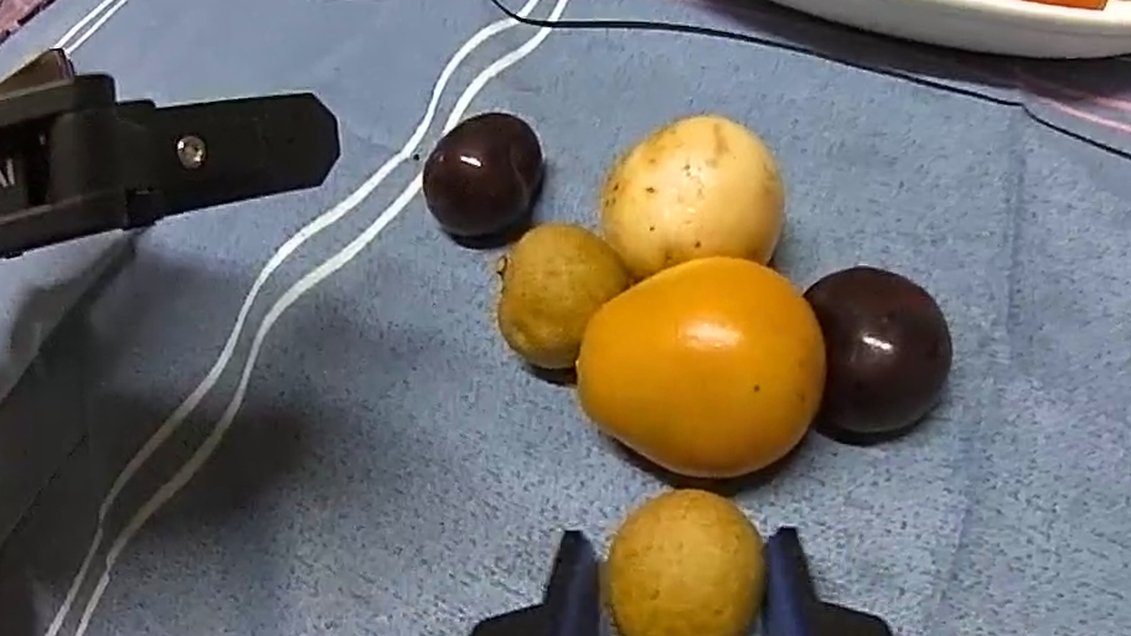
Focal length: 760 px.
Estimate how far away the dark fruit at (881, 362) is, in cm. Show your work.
Actual size ≈ 3.1 cm
Opposite edges: (874, 268), (888, 436)
Apparent size = √((888 - 874)² + (436 - 268)²) = 169 px
Distance from the camera = focal length · actual size / apparent size = 760 · 3.1 / 169 = 13.9 cm
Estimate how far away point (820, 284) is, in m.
0.140
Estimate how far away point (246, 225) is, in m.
0.184
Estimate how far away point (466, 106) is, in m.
0.209
